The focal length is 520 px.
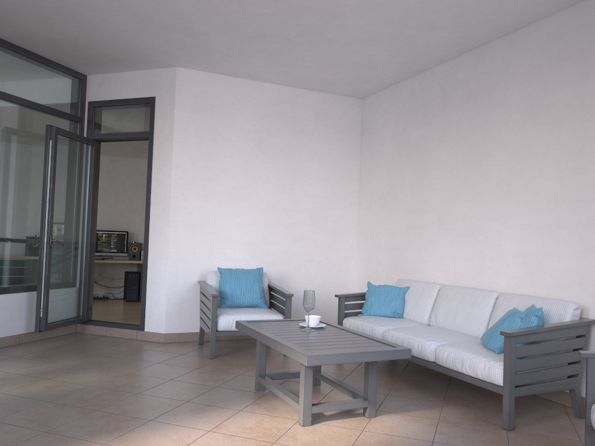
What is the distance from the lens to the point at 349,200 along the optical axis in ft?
20.7

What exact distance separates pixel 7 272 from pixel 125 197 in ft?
16.4

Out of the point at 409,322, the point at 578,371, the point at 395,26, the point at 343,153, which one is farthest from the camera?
the point at 343,153

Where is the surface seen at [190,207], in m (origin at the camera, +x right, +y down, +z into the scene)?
(-1.14, -0.16, 5.48)

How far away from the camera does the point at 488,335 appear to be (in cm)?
355

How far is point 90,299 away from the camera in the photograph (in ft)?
19.2

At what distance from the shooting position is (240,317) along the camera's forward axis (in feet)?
15.8

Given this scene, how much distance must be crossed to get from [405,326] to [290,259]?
5.95ft

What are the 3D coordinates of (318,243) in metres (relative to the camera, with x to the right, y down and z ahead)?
(0.25, 0.24, 6.11)

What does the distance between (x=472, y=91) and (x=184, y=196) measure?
3.03 meters

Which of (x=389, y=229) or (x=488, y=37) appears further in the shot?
(x=389, y=229)

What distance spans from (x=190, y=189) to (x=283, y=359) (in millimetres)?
2035

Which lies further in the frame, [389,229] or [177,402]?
[389,229]

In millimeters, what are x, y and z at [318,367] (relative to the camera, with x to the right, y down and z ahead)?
(163, 1111, 3965)

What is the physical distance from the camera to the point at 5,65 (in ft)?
16.1

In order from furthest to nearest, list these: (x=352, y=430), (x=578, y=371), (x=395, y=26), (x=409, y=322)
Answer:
1. (x=409, y=322)
2. (x=395, y=26)
3. (x=578, y=371)
4. (x=352, y=430)

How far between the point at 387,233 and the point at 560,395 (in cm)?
250

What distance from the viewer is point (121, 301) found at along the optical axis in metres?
9.43

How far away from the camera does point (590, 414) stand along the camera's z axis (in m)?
2.55

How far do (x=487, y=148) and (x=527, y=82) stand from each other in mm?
623

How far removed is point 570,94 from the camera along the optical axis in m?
3.76

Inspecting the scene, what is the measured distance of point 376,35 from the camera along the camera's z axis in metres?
4.43
